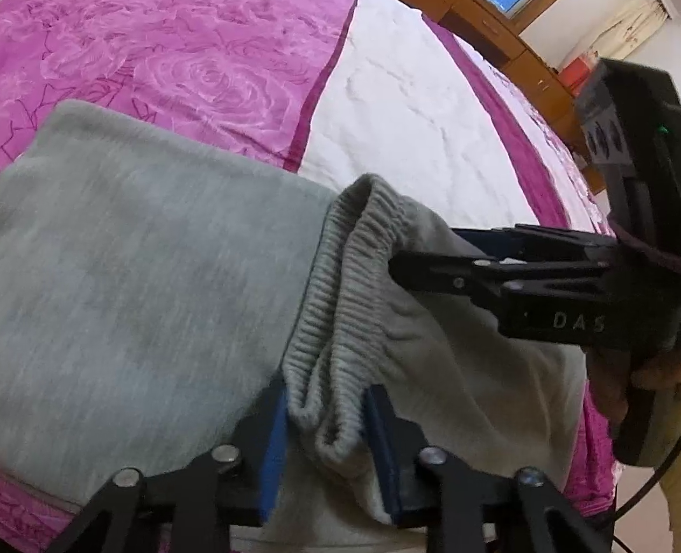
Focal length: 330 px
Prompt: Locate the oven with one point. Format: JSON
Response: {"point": null}

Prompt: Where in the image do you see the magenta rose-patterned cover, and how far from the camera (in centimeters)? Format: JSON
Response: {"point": [149, 62], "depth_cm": 15}

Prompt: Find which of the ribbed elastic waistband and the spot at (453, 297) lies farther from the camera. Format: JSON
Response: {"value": "spot at (453, 297)"}

